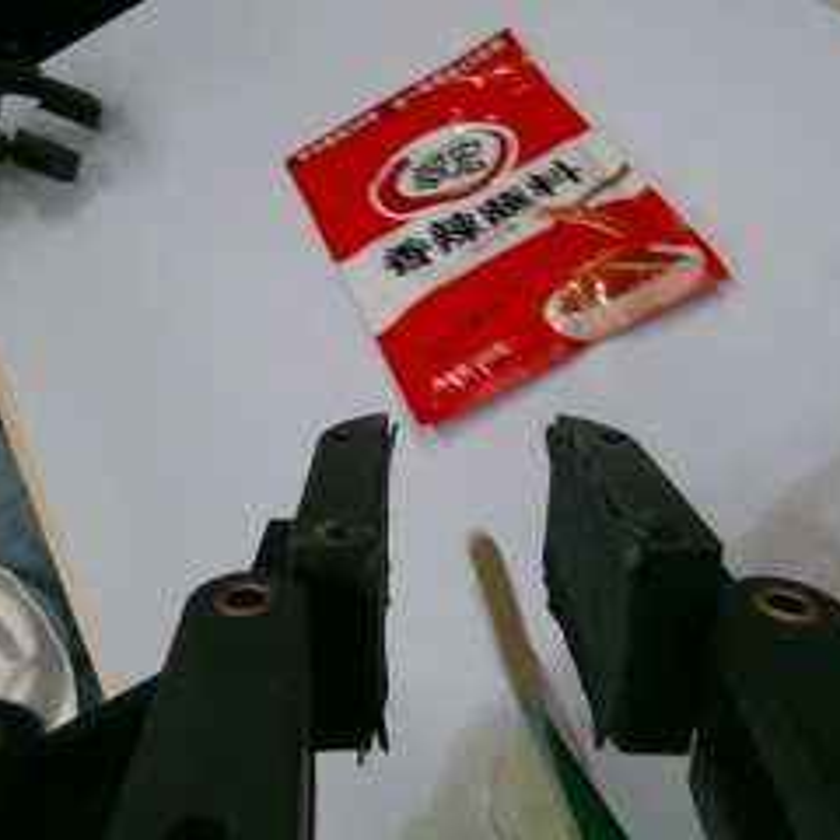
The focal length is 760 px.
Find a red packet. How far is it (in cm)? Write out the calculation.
Location: (512, 246)
Endpoints: (351, 293), (618, 154)
Span in the image = √((618 - 351)² + (293 - 154)²) = 301 px
Real span ≈ 15.8 cm
Depth = focal length · real span / span in the image = 760 · 15.8 / 301 = 39.9 cm
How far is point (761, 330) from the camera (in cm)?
33.5
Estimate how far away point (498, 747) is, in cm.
28.2
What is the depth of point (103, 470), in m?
0.398
